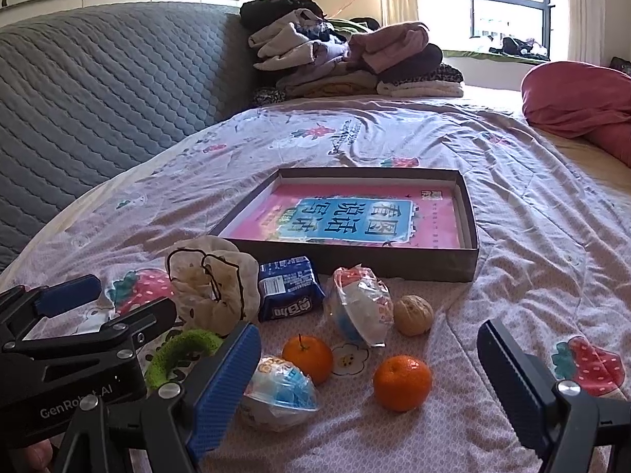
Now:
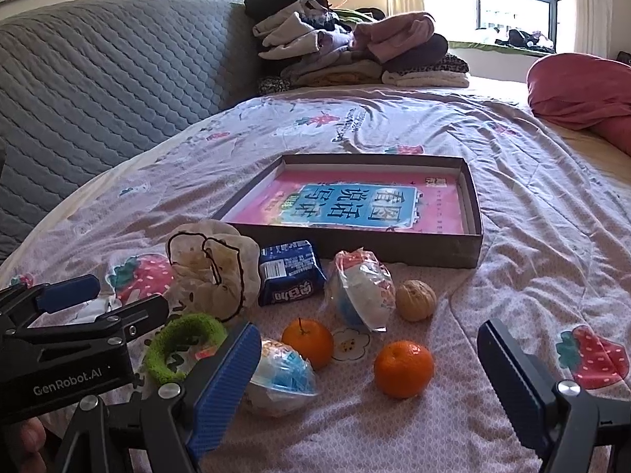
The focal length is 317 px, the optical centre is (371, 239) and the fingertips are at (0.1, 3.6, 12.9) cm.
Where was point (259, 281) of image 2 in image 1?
[259, 297]
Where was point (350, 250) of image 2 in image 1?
[348, 266]
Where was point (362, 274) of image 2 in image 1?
[361, 291]
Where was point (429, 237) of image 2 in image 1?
[425, 252]
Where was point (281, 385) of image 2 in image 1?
[283, 401]
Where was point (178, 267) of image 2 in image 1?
[177, 283]
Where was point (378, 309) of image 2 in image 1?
[376, 325]
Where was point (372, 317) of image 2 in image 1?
[370, 333]
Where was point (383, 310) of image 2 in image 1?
[382, 326]
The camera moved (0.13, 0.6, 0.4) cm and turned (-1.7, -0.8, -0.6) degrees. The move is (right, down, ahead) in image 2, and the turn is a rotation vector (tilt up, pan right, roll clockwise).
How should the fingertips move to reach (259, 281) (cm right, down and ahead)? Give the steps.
In image 1: (259, 297)
Lens distortion: small
Without the rotation = (259, 297) rotated by (1.7, 0.8, 0.6) degrees = (264, 286)
Shift in x = 264 − 259 = 5 px, too small to triangulate
Estimated depth ≈ 25.5 cm
Right of the camera ≈ -9.4 cm
Down from the camera ≈ 3.6 cm
Offset = (right, down, depth) − fingertips = (-9.4, 3.6, 25.5) − (0.1, 3.6, 12.9) = (-9.5, 0.0, 12.6) cm
Between the fingers? no
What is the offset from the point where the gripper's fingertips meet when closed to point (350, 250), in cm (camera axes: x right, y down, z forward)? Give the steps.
In image 1: (348, 266)
Lens distortion: small
Without the rotation = (348, 266) rotated by (1.7, 0.8, 0.6) degrees = (352, 256)
Shift in y = 256 − 250 = 6 px, too small to triangulate
Estimated depth ≈ 31.4 cm
Right of the camera = (x − centre x) × depth ÷ focal length = (350 − 371) × 31.4 ÷ 317 = -2.1 cm
Down from the camera = (y − centre y) × depth ÷ focal length = (250 − 239) × 31.4 ÷ 317 = 1.1 cm
Offset = (right, down, depth) − fingertips = (-2.1, 1.1, 31.4) − (0.1, 3.6, 12.9) = (-2.2, -2.5, 18.5) cm
Between the fingers? no
